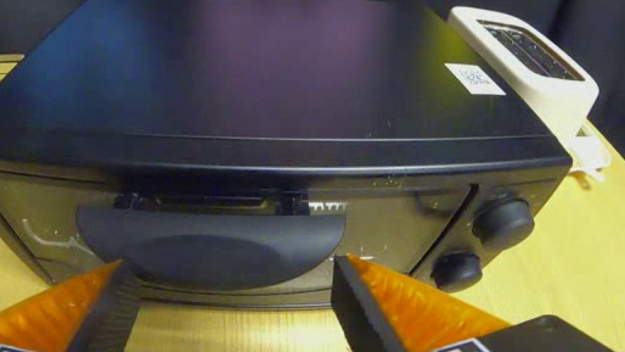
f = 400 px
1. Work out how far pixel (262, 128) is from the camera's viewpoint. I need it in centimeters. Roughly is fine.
roughly 16cm
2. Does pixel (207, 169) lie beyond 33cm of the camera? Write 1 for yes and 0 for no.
0
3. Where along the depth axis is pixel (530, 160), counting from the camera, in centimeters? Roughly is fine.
roughly 16cm
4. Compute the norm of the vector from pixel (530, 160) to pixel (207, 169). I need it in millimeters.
roughly 141mm
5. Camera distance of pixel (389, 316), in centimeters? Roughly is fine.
roughly 11cm
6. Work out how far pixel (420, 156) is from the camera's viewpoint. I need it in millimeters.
roughly 159mm
